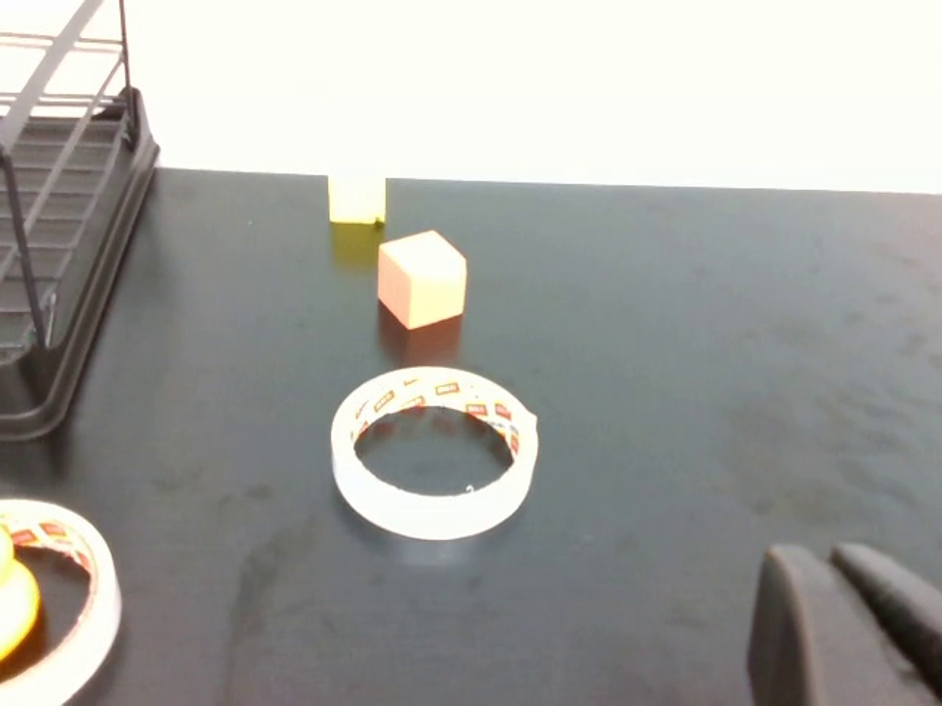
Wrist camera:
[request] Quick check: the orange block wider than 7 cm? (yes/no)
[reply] No.
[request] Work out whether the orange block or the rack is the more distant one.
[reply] rack
